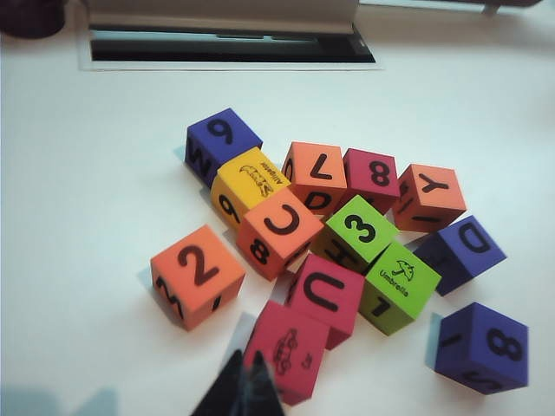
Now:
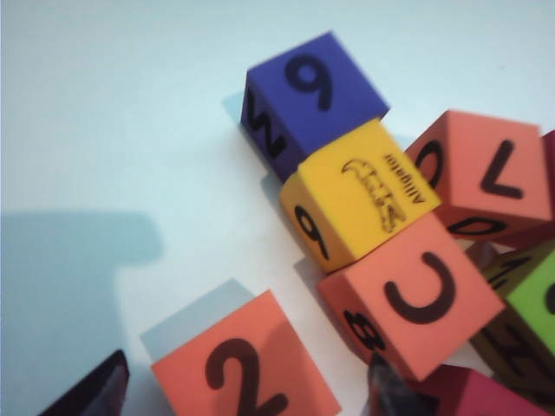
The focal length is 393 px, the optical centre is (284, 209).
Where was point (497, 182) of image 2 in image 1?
[318, 172]
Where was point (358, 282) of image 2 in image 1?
[251, 219]
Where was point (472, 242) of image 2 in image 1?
[323, 214]
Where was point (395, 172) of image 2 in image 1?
[267, 170]
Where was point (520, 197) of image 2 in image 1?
[331, 178]
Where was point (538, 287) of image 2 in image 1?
[342, 217]
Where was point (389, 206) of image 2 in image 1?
[265, 185]
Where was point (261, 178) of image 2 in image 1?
[199, 190]
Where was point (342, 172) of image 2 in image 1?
[240, 171]
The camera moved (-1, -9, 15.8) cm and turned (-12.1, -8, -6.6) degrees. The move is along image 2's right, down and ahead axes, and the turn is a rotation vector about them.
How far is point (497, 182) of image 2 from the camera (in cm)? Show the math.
In image 1: (318, 172)
Lens distortion: small
Without the rotation = (318, 172) rotated by (12.1, 8, 6.6) degrees = (386, 91)
Disparity in x = 386 − 497 = -111 px
Pixels from centre = 386 − 284 = 102 px
Depth = (focal length × move right − pixels from centre × move ahead) ÷ disparity = (393 × (-1) − 102 × 15.8) ÷ (-111) = (-393 − 1611.6) ÷ (-111) = -2004.6 ÷ (-111) = 18.1 cm
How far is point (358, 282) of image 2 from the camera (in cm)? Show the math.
In image 1: (251, 219)
Lens distortion: small
Without the rotation = (251, 219) rotated by (12.1, 8, 6.6) degrees = (310, 135)
Disparity in y = 135 − 282 = -147 px
Pixels from centre = 135 − 209 = -74 px
Depth = (focal length × move down − pixels from centre × move ahead) ÷ disparity = (393 × (-9) − (-74) × 15.8) ÷ (-147) = (-3537 − (-1169.2)) ÷ (-147) = -2367.8 ÷ (-147) = 16.1 cm
